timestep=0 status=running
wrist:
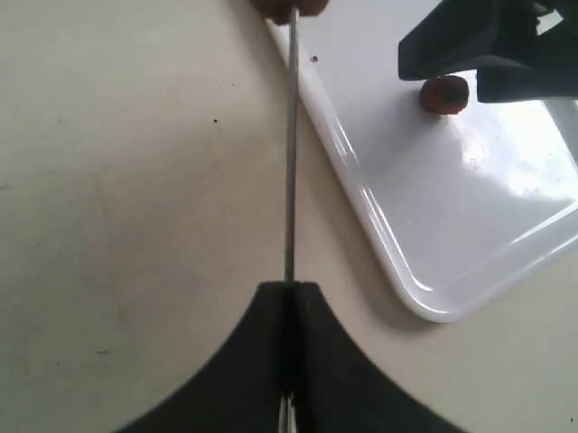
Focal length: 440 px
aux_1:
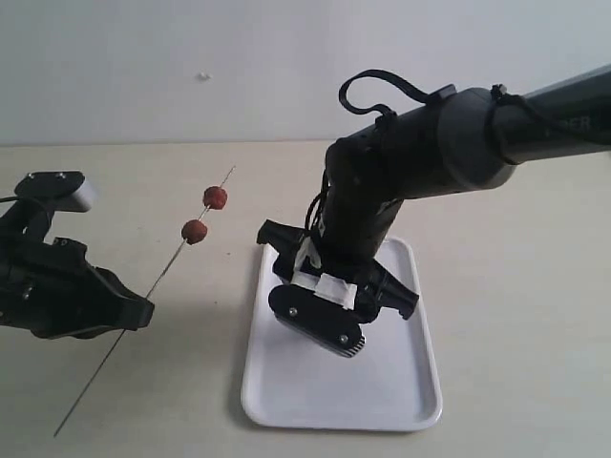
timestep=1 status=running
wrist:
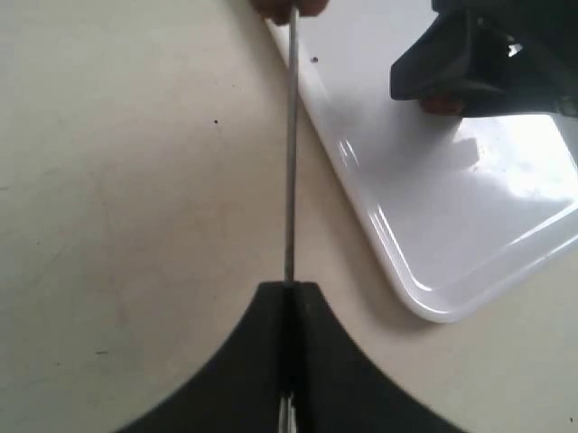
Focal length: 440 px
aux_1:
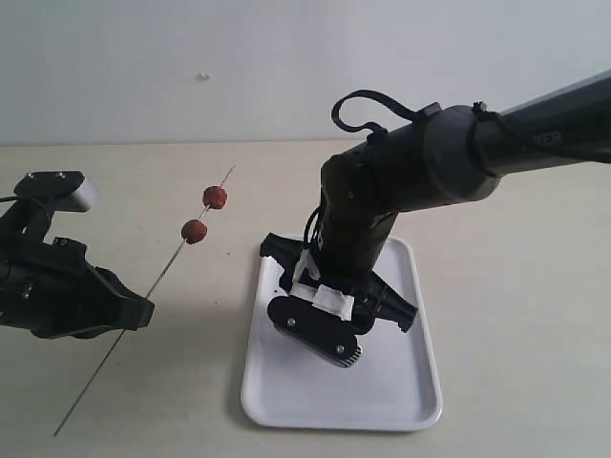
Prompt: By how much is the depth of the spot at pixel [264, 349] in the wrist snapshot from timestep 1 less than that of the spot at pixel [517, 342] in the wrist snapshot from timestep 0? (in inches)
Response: 7.0

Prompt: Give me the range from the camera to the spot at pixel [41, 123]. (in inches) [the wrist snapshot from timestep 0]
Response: 8.1

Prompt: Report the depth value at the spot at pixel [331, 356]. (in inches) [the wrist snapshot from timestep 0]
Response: 3.2

